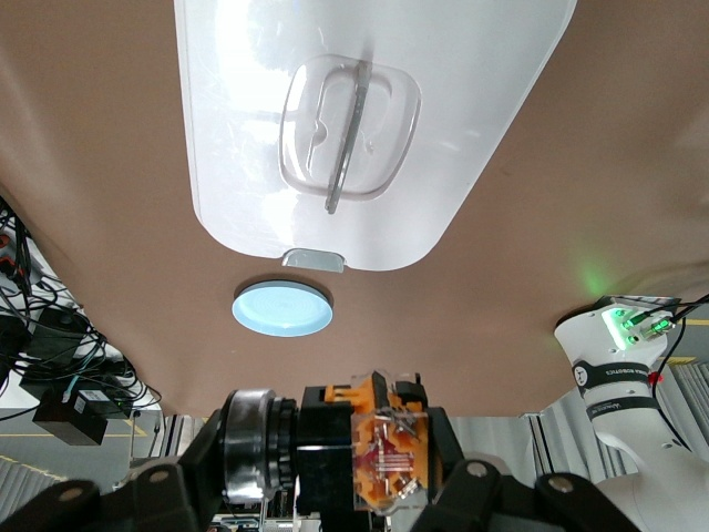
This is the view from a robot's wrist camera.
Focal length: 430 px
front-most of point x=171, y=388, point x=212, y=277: point x=212, y=277
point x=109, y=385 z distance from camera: 108.3 centimeters
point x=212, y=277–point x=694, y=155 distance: 73.0 centimeters
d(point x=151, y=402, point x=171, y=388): 13.0 centimeters
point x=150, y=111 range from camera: 47.4 centimeters
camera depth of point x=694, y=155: 54.9 centimeters
